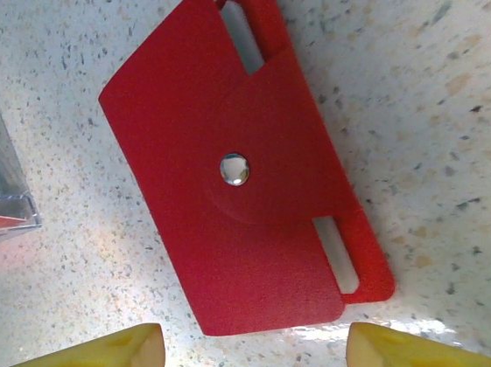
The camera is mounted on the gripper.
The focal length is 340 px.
<question>how much left or right till im lined up with the sharp card holder at pixel (249, 236)</question>
<answer>0.2 cm to the left</answer>
<question>How far ahead of your fingertips is the sharp card holder at pixel (249, 236), counting only the way the gripper faces?</question>
<answer>2.9 cm</answer>
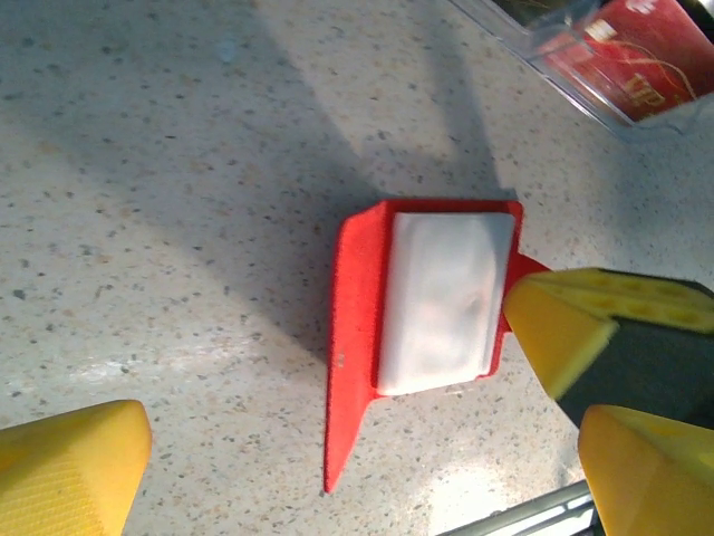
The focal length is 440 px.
<question>how much left or right till im lined up with the card holder at pixel (441, 295)</question>
<answer>4.0 cm to the right</answer>
<question>How far ahead of your fingertips is the card holder at pixel (441, 295), counting only the way the gripper faces?</question>
<answer>12.8 cm</answer>
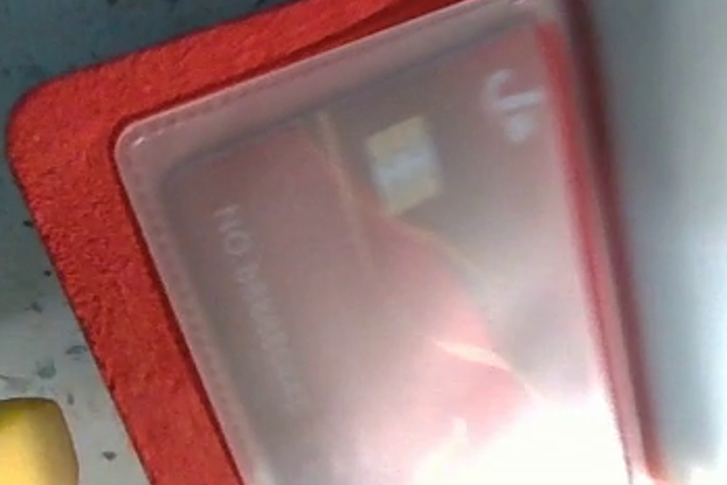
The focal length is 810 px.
<question>how much left or right till im lined up with the card holder at pixel (105, 279)</question>
<answer>3.7 cm to the left</answer>
